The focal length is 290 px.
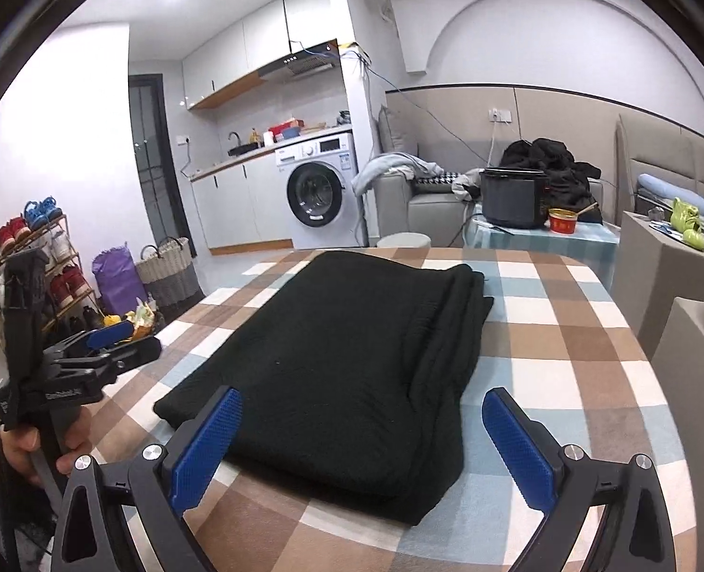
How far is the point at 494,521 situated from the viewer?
118 mm

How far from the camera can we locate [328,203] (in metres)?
2.231

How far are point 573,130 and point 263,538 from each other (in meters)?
3.155

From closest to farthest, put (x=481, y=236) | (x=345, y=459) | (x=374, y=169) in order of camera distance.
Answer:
(x=345, y=459) < (x=481, y=236) < (x=374, y=169)

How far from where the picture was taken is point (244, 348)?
320 mm

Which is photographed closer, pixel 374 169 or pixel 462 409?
pixel 462 409

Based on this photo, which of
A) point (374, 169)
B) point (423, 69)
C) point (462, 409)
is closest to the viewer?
point (462, 409)

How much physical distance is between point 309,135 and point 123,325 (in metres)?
2.212

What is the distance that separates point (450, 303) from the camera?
35.1 centimetres

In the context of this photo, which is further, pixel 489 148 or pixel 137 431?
pixel 489 148

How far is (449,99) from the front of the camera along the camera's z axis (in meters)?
2.118

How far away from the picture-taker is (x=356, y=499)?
0.504 ft

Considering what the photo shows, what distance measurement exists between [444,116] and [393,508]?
108.92 inches

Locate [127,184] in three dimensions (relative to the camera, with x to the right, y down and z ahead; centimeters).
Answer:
(-162.5, -77.3, 154.3)

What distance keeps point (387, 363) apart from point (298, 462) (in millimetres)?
133

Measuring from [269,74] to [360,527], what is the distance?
312.3 cm

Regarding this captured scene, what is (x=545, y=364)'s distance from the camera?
0.239 meters

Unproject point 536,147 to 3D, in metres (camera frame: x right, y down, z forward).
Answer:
(1.392, -1.097, 1.708)

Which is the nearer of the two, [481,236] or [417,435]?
[417,435]

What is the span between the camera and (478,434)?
0.614ft

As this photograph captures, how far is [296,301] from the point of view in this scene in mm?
399

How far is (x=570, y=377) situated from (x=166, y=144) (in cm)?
356.8

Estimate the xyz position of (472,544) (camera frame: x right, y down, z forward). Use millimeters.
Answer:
(71, 151, 108)
